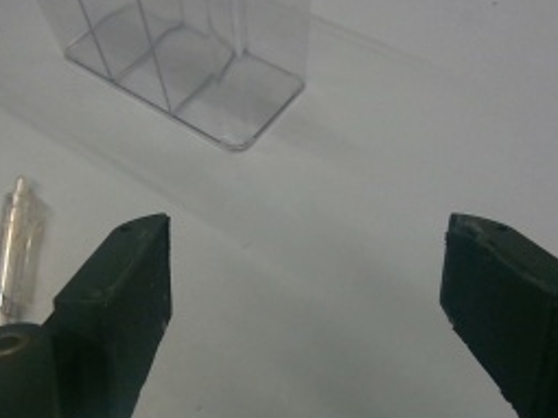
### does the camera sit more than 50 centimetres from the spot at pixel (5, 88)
No

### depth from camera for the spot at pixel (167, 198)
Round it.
21 centimetres

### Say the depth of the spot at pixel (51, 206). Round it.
21 centimetres

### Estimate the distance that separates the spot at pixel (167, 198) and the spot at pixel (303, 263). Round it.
7 centimetres

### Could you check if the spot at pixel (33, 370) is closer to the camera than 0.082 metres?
Yes

